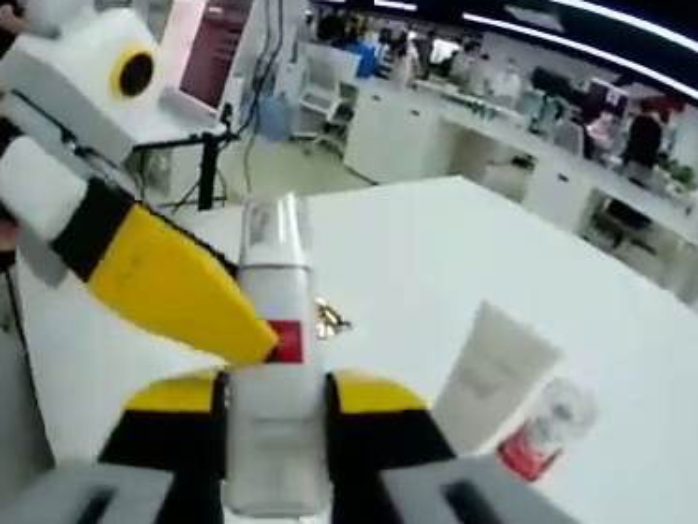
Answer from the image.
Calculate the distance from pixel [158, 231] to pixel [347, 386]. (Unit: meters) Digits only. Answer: 0.066
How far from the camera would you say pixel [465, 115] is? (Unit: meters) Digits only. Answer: 2.757
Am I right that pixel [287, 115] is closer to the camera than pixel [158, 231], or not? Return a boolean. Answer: false
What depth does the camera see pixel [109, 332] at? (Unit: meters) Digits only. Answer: 0.349
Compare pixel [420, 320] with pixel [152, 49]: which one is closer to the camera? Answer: pixel [152, 49]
